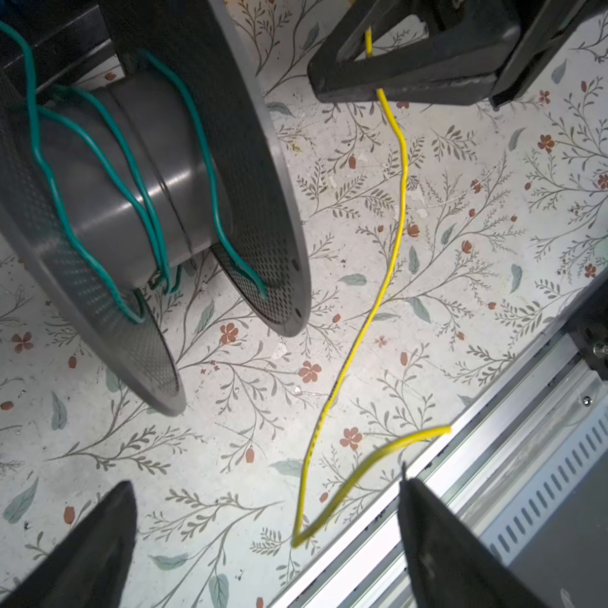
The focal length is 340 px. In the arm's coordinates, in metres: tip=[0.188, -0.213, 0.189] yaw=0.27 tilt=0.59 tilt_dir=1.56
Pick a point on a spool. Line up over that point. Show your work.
Spool: pixel (252, 203)
Where the gripper would land: (221, 398)
Offset right in the picture ≈ -0.001 m
Offset up in the picture ≈ 0.087 m
Picture right, in the arm's axes = (cos(yaw), sin(yaw)) = (cos(0.27), sin(0.27)) = (0.964, 0.267)
Picture up, in the arm's axes = (-sin(yaw), cos(yaw)) = (-0.267, 0.964)
Move = offset right × picture right + offset up × picture up = -0.001 × (0.964, 0.267) + 0.087 × (-0.267, 0.964) = (-0.024, 0.084) m
Target = tip + move = (0.188, -0.213) + (-0.024, 0.084) = (0.164, -0.129) m
Distance to move = √((-0.024)² + 0.084²) = 0.087 m
Lined up before the move (within 0.02 m)? 0.087 ≥ 0.02, so no
